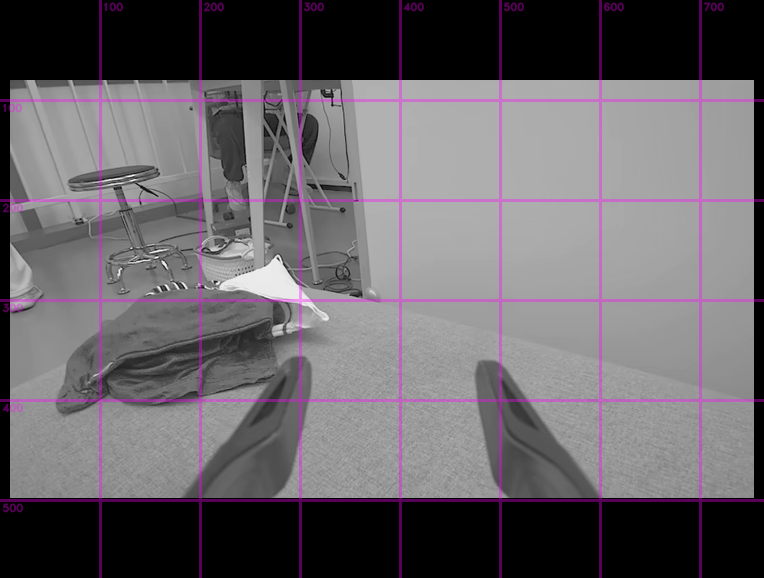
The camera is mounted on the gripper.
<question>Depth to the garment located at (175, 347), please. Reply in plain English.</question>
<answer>It's about 37.2 cm away.</answer>
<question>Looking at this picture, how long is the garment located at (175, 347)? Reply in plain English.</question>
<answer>That's around 19.9 cm.</answer>
